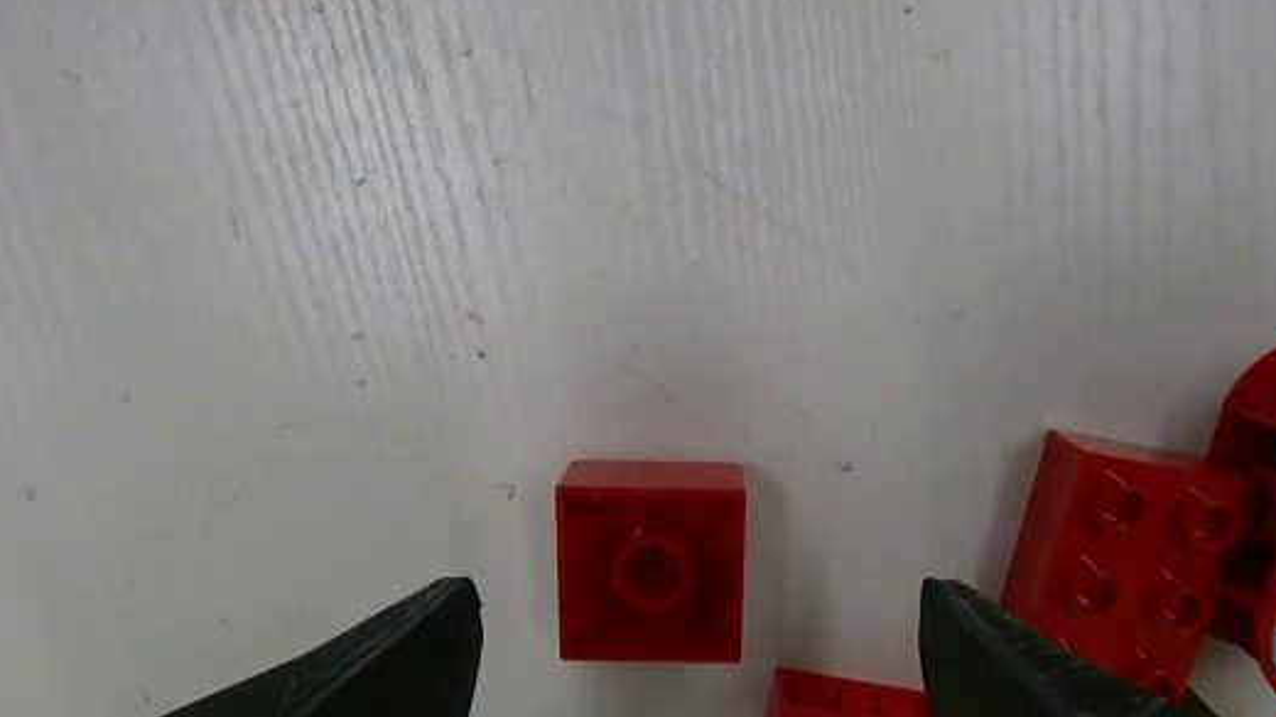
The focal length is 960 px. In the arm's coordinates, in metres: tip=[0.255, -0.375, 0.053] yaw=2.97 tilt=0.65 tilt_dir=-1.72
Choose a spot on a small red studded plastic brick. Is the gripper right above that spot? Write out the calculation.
Small red studded plastic brick: pixel (651, 531)
Going straight down, the gripper lands at: (698, 567)
Gap right in the image ≈ -0.008 m
Gap up in the image ≈ 0.007 m
Image right, in the arm's axes = (cos(yaw), sin(yaw)) = (cos(2.97), sin(2.97)) = (-0.985, 0.171)
Image up, in the arm's axes = (-sin(yaw), cos(yaw)) = (-0.171, -0.985)
Move = gap right × image right + gap up × image up = -0.008 × (-0.985, 0.171) + 0.007 × (-0.171, -0.985) = (0.007, -0.008) m
New position = tip + move = (0.255, -0.375) + (0.007, -0.008) = (0.262, -0.383) m
Distance to move = √(0.007² + (-0.008)²) = 0.011 m
Lined up (within 0.02 m)? 0.011 < 0.02, so yes
